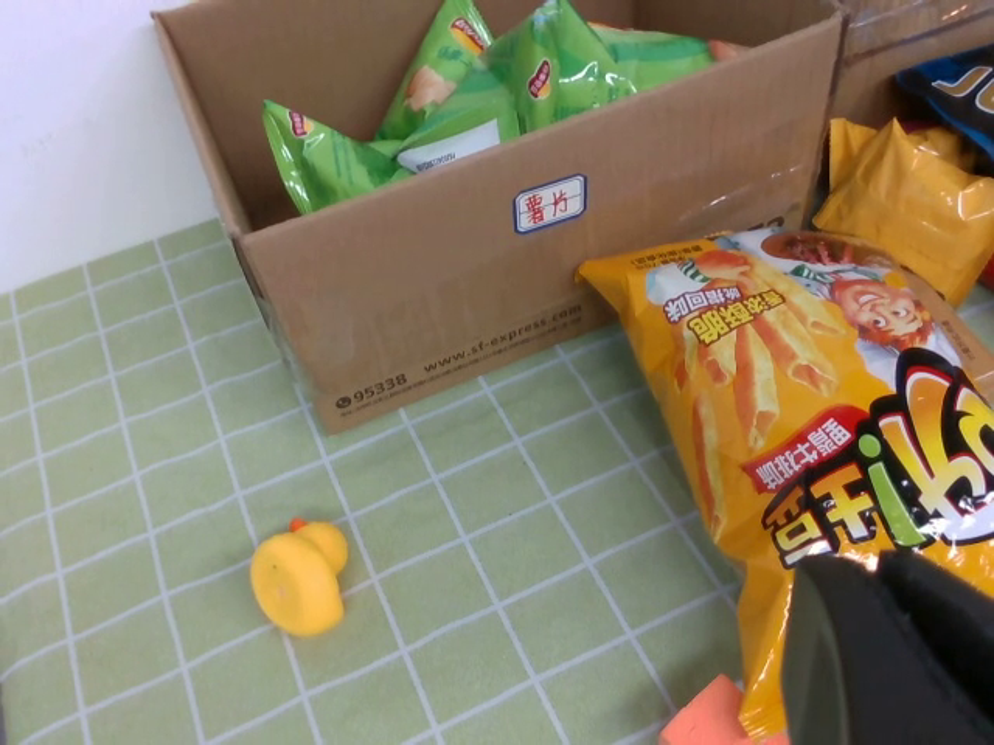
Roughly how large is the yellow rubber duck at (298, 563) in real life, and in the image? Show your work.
Physical size ≈ 5.3 cm
Edges: (293, 633), (302, 519)
Apparent size = sqrt((302 - 293)^2 + (633 - 519)^2) = 114 px
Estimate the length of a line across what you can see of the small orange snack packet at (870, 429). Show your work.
Physical size ≈ 12.5 cm
Edges: (694, 493), (978, 391)
Apparent size = sqrt((978 - 694)^2 + (493 - 391)^2) = 302 px
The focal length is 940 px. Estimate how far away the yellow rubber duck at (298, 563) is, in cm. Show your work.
Depth = focal length * physical size / apparent size = 940 * 5.3 / 114 = 43.7 cm
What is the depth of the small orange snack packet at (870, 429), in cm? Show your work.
Depth = focal length * physical size / apparent size = 940 * 12.5 / 302 = 38.9 cm
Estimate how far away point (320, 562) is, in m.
0.430
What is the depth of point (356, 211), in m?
0.405
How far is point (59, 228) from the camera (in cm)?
61.0
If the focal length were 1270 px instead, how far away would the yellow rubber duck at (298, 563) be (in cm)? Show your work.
Depth = focal length * physical size / apparent size = 1270 * 5.3 / 114 = 59.0 cm
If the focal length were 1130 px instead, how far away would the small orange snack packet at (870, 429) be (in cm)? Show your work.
Depth = focal length * physical size / apparent size = 1130 * 12.5 / 302 = 46.8 cm
